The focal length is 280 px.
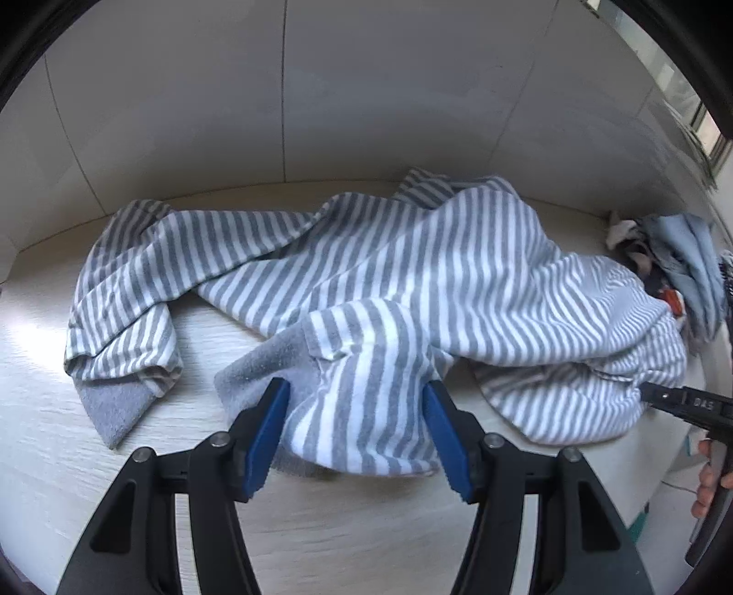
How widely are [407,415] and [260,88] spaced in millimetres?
206

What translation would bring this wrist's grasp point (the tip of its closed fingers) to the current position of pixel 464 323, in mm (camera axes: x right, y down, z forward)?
(58, -29, 13)

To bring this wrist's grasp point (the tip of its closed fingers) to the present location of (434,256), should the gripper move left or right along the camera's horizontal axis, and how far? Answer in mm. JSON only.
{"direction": "right", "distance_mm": 46}

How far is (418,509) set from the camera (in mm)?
137

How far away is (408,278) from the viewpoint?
15.6 cm

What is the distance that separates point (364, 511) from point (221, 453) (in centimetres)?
10.9

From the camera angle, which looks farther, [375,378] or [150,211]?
[150,211]

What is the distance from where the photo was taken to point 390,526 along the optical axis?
131mm

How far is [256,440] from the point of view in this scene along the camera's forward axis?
0.256 ft

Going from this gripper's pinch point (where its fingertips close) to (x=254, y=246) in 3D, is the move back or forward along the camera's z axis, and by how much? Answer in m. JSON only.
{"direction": "forward", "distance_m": 0.040}

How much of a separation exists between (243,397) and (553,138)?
1.206ft

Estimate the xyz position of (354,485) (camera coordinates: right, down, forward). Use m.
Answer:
(-0.001, 0.099, 0.141)

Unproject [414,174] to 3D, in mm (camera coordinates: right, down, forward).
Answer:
(53, -127, 229)

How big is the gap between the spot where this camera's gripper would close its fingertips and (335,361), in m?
0.023

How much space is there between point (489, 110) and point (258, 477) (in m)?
0.289

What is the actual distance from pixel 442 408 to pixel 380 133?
20.0 cm

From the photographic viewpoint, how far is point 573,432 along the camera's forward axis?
0.479ft

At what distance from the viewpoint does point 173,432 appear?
0.436ft

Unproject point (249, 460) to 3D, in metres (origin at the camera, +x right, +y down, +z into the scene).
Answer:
(-0.031, 0.043, 0.070)

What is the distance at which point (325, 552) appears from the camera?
11.9cm

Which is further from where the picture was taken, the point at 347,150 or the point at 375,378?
the point at 347,150

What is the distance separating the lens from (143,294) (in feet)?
0.457

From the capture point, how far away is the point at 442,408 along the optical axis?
96 millimetres

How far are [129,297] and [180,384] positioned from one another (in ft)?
0.212

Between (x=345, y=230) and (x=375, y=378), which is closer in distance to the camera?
(x=375, y=378)
